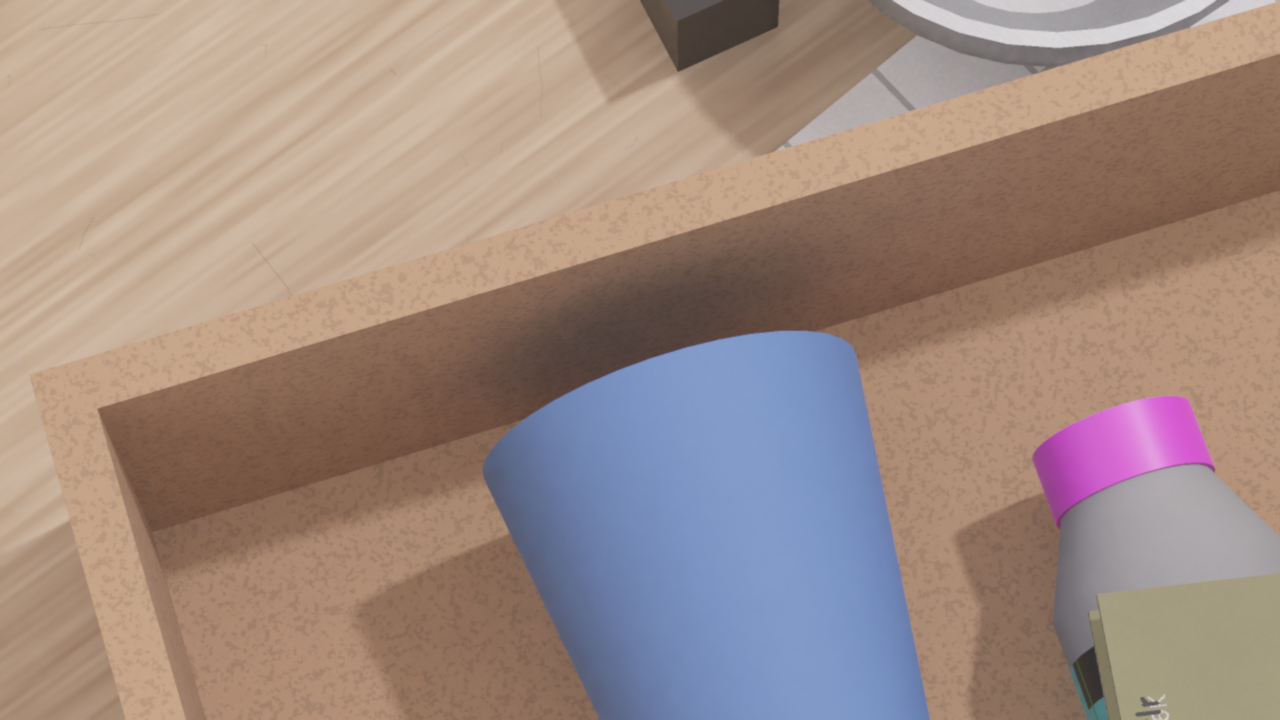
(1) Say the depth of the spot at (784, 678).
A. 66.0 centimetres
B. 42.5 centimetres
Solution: A.
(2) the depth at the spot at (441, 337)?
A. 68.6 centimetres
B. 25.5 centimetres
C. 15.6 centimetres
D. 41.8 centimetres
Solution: A.
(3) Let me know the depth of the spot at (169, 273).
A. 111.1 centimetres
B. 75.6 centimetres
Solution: B.
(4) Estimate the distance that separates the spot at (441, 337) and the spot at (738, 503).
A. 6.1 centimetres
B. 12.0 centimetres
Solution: A.
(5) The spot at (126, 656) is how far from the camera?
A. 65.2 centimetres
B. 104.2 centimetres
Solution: A.
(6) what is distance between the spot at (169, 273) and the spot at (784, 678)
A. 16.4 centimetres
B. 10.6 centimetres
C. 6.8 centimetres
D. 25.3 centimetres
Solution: A.
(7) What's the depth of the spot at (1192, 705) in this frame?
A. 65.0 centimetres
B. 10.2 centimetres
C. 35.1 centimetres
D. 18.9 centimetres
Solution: A.
